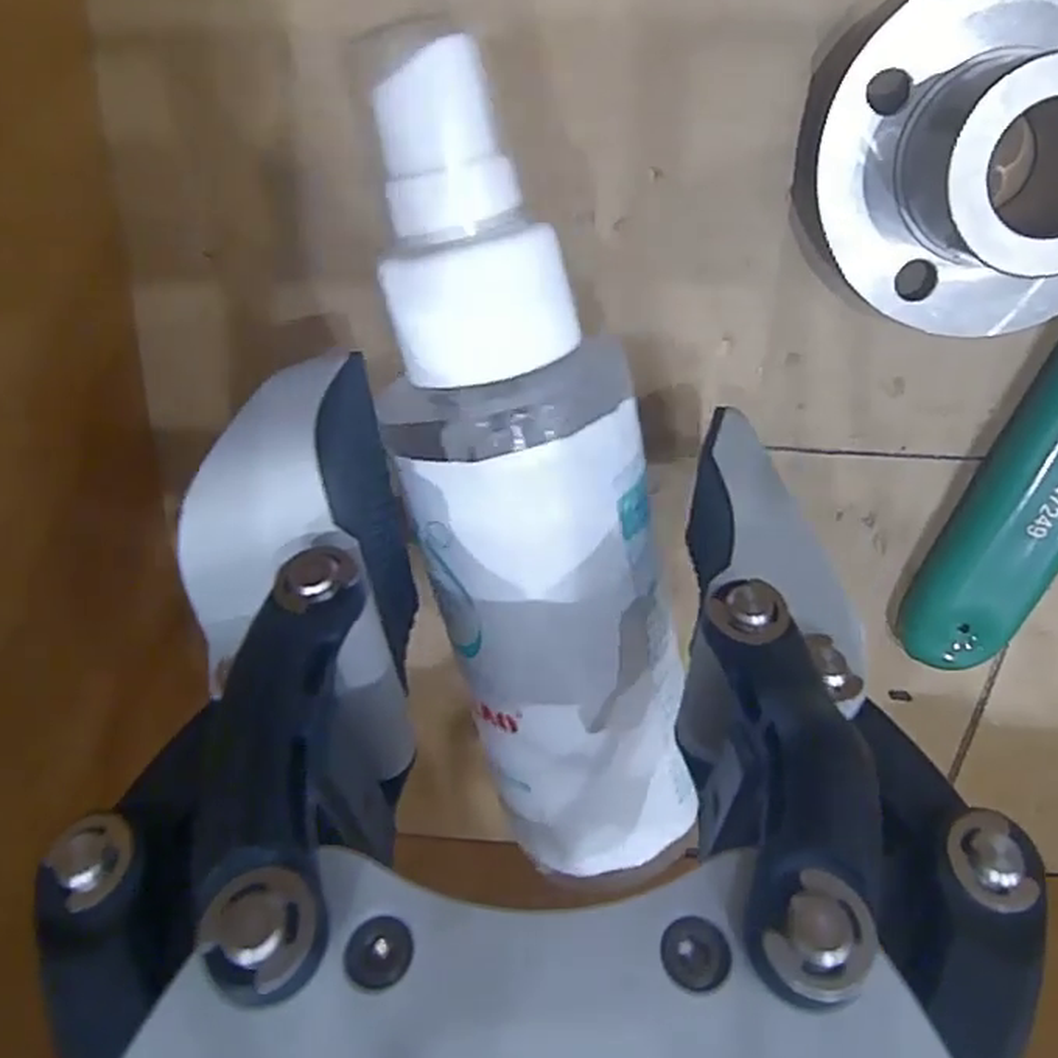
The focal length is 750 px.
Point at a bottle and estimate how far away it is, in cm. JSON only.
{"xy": [514, 436], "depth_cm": 9.7}
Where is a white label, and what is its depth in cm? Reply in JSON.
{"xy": [534, 543], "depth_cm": 10.4}
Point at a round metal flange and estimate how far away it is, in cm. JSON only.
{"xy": [949, 224], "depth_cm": 10.5}
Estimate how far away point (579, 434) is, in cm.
9.9
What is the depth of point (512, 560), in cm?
10.6
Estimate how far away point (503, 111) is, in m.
0.12
